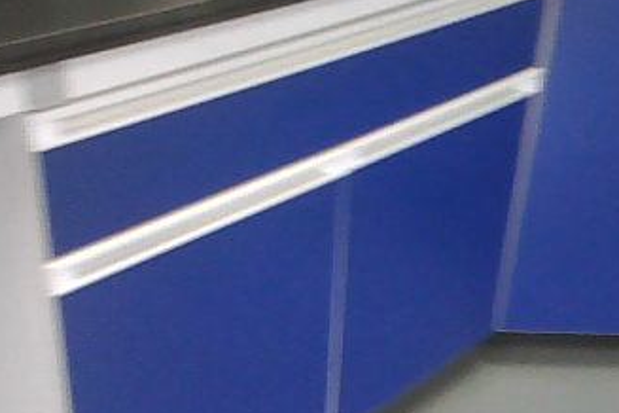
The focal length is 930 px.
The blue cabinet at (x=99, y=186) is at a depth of 33.4 in.
